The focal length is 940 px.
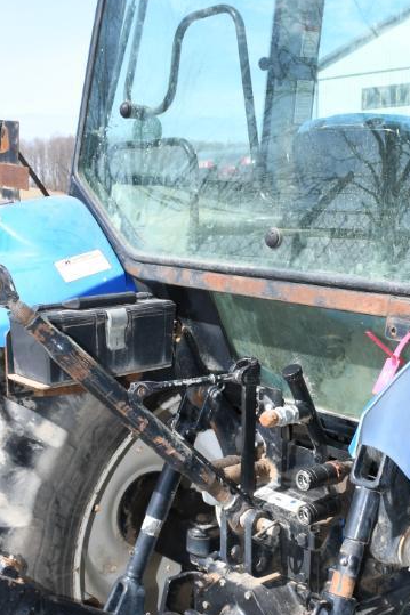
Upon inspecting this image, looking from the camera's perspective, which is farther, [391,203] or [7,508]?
[7,508]

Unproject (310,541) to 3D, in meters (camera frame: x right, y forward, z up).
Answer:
(0.24, 2.14, -0.54)

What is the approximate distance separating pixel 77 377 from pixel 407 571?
0.88 meters

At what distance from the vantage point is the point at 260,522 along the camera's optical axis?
7.20ft

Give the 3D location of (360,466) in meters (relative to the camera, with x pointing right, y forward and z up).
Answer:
(0.31, 1.86, -0.32)

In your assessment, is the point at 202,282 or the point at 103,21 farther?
the point at 103,21

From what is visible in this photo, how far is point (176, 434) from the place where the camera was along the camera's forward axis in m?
2.22

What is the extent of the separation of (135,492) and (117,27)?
52.1 inches

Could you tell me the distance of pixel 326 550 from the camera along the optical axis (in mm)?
2166

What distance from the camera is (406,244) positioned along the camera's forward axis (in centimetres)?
191

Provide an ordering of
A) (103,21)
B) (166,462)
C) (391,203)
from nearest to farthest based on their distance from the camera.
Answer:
(391,203), (166,462), (103,21)

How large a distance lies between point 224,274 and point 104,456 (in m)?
0.66

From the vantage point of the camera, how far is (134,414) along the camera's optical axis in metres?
2.10

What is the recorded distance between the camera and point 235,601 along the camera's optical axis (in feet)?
7.07

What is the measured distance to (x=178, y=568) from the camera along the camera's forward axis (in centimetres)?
278

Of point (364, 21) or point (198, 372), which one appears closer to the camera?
point (364, 21)

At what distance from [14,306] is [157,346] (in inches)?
21.2

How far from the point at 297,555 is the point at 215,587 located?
0.21 m

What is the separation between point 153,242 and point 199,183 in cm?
21

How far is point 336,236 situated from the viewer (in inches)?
79.9

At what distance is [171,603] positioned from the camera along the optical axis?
2301 millimetres

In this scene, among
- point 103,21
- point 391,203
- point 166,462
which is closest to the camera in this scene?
point 391,203

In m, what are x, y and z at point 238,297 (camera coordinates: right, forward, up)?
(0.08, 2.34, 0.03)
